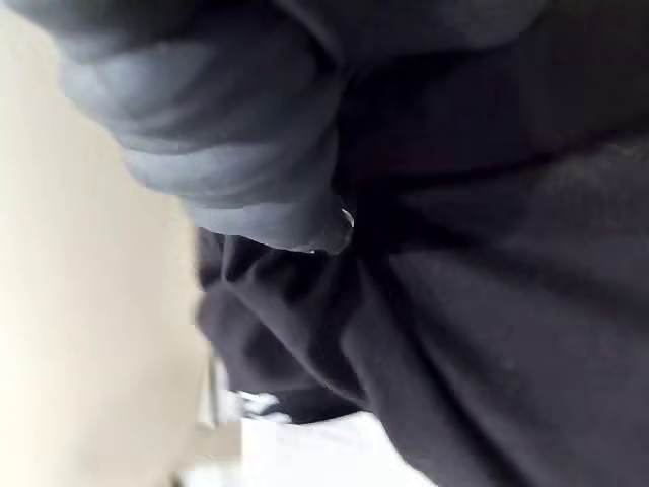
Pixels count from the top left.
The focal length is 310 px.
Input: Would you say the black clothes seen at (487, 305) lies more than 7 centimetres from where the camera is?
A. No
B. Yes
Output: B
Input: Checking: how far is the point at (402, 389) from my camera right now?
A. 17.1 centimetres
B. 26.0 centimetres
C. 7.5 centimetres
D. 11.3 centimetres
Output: D
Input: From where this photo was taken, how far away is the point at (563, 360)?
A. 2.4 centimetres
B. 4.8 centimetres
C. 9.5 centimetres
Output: C
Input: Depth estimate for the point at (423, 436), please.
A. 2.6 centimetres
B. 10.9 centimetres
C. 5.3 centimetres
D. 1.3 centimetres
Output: B
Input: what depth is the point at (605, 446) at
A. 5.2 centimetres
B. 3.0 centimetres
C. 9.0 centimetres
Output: C
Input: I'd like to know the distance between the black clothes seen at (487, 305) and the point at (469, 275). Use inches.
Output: 0.5 inches
